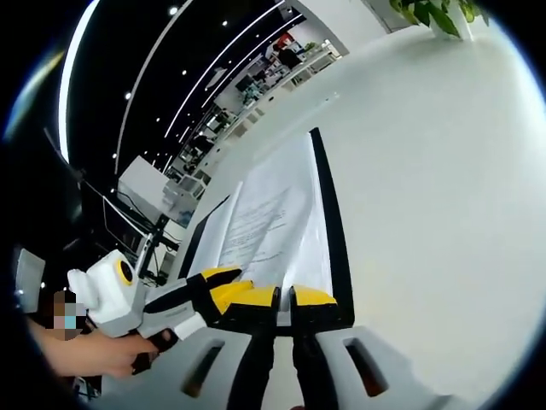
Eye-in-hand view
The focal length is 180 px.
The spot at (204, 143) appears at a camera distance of 4.41 m.
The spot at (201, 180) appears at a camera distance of 3.04 m.
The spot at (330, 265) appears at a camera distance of 0.14 m.
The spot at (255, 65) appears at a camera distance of 3.76 m.
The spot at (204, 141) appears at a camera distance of 4.40 m.
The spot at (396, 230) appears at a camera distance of 0.11 m.
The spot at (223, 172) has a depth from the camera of 0.76 m.
